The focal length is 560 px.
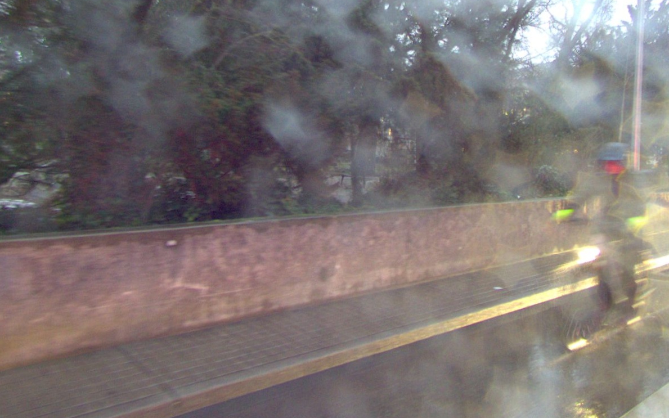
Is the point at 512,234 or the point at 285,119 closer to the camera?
the point at 285,119

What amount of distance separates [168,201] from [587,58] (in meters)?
18.0

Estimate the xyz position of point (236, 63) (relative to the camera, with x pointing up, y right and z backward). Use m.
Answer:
(1.90, -1.33, -7.40)

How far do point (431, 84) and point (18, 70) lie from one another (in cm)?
601

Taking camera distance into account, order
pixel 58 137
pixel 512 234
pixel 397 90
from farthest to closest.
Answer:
pixel 397 90 > pixel 512 234 > pixel 58 137

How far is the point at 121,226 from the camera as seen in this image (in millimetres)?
5658

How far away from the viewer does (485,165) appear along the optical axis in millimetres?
9572

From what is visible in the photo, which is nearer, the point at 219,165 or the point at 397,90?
the point at 219,165

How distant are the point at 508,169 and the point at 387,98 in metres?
3.36

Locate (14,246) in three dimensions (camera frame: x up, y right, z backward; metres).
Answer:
(-0.34, -3.03, -5.22)

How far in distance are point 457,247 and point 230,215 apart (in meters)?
2.76

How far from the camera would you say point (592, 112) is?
1994cm

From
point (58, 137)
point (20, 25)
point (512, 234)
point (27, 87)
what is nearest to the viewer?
point (27, 87)

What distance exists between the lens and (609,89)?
1994 cm

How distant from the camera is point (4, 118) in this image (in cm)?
540

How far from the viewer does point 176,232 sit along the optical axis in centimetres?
658

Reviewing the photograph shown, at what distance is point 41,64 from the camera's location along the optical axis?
5993 millimetres

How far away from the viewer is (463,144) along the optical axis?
30.0 ft

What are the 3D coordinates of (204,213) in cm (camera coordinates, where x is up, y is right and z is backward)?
(-5, -151, -645)

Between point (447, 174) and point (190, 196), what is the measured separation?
14.0ft

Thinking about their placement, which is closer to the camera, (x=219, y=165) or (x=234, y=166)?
(x=219, y=165)

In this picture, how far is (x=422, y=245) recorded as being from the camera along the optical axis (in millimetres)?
6437

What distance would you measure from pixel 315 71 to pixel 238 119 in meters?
2.17
